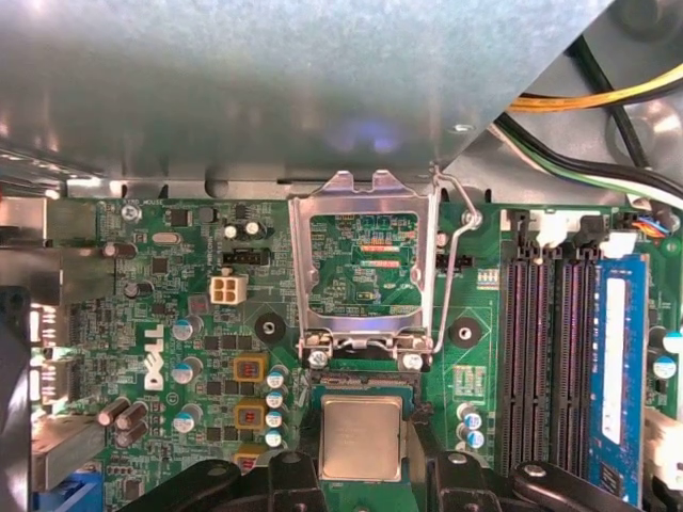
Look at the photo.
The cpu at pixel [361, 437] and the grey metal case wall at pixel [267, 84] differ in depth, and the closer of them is the grey metal case wall.
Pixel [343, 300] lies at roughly 0.16 m from the camera.
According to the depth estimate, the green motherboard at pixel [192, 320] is 0.16 m from the camera.
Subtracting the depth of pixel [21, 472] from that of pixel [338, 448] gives 0.04 m.
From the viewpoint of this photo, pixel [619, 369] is 0.14 m away.
